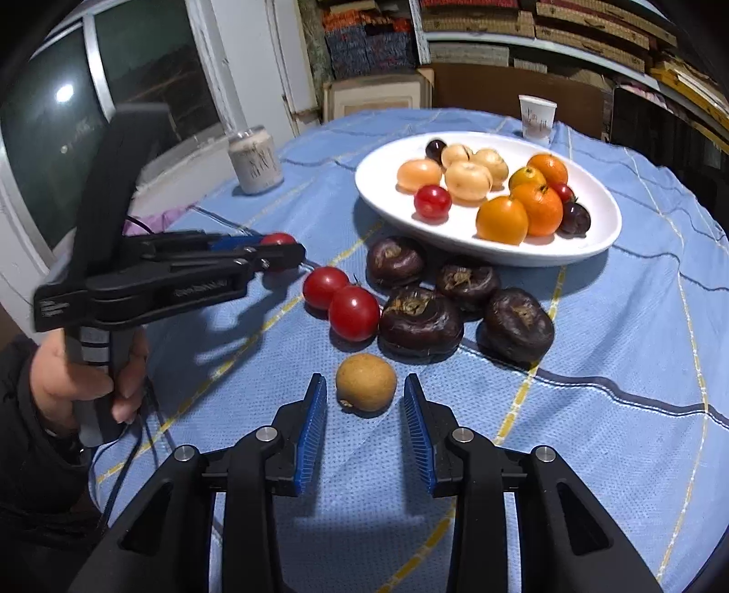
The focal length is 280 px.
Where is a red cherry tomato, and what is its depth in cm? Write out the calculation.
Position in the image: (353, 309)
Opposite edges: (347, 340), (360, 287)
Span in pixels = √((360 - 347)² + (340 - 287)²) = 55 px
Physical span ≈ 3.0 cm
Distance = focal length · physical span / span in pixels = 280 · 3.0 / 55 = 15.3 cm
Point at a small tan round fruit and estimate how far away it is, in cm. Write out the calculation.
Position in the image: (365, 379)
Opposite edges: (336, 375), (395, 388)
Span in pixels = √((395 - 336)² + (388 - 375)²) = 60 px
Physical span ≈ 2.9 cm
Distance = focal length · physical span / span in pixels = 280 · 2.9 / 60 = 13.5 cm
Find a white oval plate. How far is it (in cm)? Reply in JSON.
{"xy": [376, 178], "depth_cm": 25.5}
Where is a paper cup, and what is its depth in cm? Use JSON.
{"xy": [537, 112], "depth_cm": 32.5}
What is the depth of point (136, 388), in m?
0.131
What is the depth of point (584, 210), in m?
0.167
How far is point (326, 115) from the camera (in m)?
1.345
